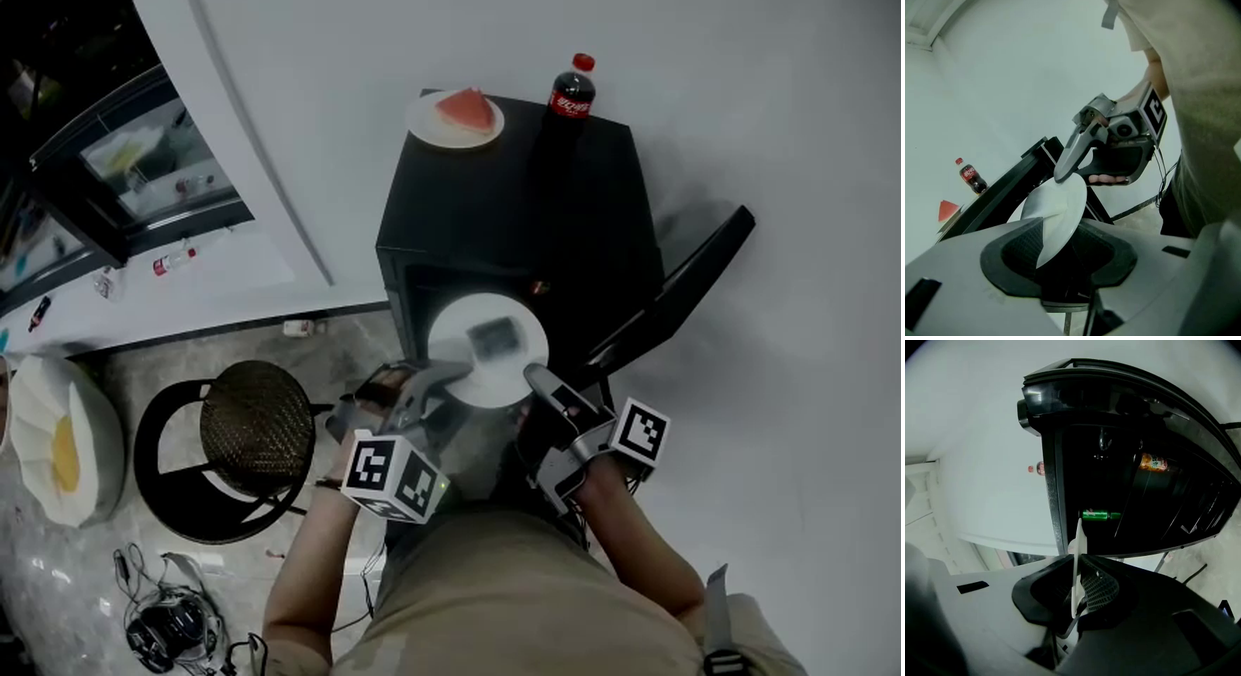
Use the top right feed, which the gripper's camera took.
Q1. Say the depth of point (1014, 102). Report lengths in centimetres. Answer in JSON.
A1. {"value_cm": 54.7}

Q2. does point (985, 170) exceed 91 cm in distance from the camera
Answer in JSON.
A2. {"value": false}

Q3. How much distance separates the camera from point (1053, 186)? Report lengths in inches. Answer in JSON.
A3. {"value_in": 5.7}

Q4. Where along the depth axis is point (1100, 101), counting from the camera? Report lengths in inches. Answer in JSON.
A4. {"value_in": 5.7}

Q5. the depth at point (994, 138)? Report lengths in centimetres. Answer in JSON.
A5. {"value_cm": 61.8}

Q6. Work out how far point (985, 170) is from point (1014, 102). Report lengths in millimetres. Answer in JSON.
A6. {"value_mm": 529}

